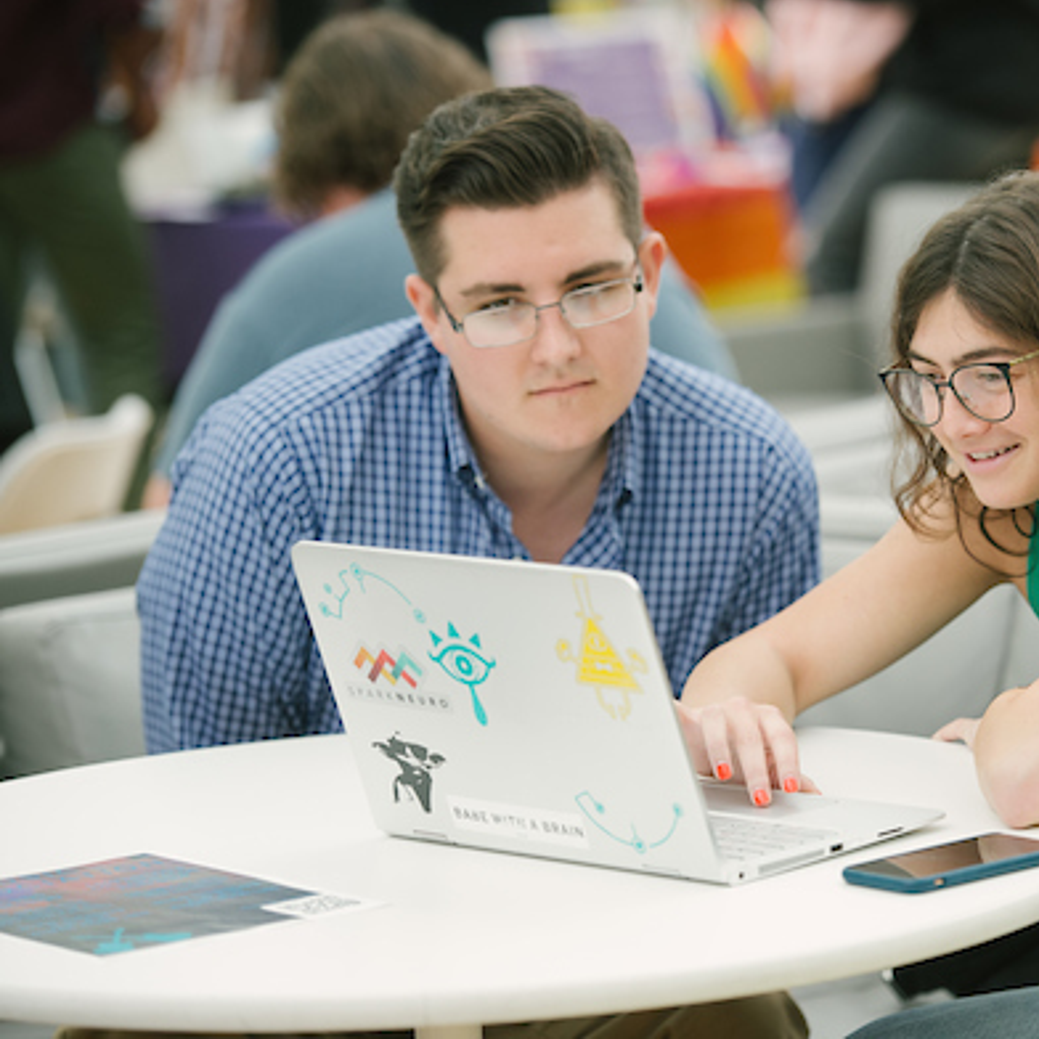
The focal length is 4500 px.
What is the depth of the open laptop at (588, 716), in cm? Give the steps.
Endpoints: (343, 724), (940, 814)
Actual span ≈ 31.2 cm
Span in the image = sqrt((940 - 343)^2 + (814 - 724)^2) = 604 px
Distance from the camera = focal length * actual span / span in the image = 4500 * 31.2 / 604 = 232.5 cm
